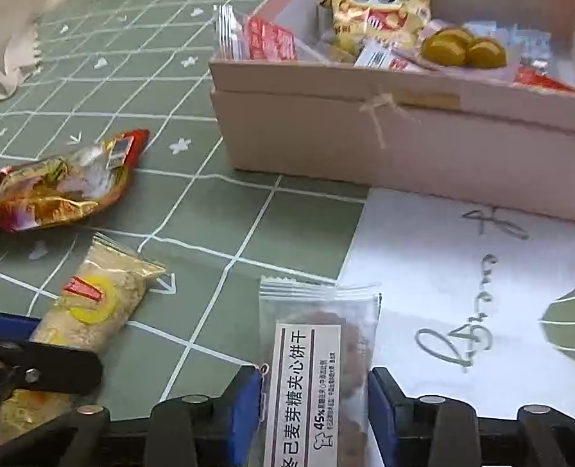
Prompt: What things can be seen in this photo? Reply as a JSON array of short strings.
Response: ["packet with a white label and Chinese text", "clear wrapped snack with a yellow spot on it", "shiny red and gold wrapped packet", "open box holding assorted wrapped snacks", "patterned cloth", "black gripper parts"]

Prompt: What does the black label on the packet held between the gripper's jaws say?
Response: The label is white, not black, and its Chinese text includes the words 芽糖夹心饼 and "45%".

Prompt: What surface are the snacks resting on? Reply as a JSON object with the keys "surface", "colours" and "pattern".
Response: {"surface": "cloth covering", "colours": ["grey-green", "white"], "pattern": "lines and small floral or leafy motifs"}

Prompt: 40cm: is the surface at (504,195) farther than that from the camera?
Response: Nope.

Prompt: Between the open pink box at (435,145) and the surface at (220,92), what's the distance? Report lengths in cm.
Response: 10.4

